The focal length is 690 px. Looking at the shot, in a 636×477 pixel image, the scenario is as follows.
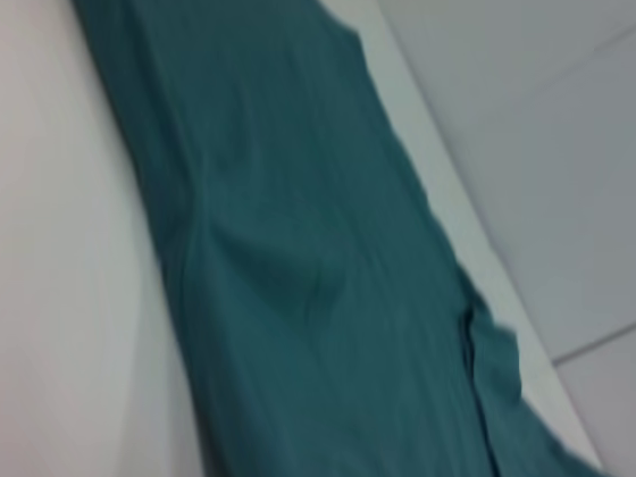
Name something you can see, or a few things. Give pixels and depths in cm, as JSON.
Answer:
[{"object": "shirt", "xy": [281, 274], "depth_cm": 33.5}]

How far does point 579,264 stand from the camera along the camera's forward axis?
0.96 meters

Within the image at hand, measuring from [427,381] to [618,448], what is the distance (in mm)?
547

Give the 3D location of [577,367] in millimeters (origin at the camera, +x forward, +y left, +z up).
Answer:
(930, -342, -171)

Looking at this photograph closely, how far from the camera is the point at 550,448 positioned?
617mm

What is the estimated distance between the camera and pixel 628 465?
0.87 m

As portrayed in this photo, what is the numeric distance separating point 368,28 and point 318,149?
590 millimetres

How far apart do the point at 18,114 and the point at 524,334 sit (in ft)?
2.51

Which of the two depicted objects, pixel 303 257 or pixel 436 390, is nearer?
pixel 303 257

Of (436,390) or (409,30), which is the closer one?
(436,390)

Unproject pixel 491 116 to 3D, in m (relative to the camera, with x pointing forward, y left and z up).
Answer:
(1.106, -0.271, 0.192)

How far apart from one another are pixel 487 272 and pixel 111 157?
69.1cm

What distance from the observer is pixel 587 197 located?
0.98m

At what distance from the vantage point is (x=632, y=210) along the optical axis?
3.106 ft

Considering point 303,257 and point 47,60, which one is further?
point 303,257

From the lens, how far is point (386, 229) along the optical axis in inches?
21.83

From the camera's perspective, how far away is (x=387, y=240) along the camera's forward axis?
542mm

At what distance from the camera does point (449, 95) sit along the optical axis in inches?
45.62
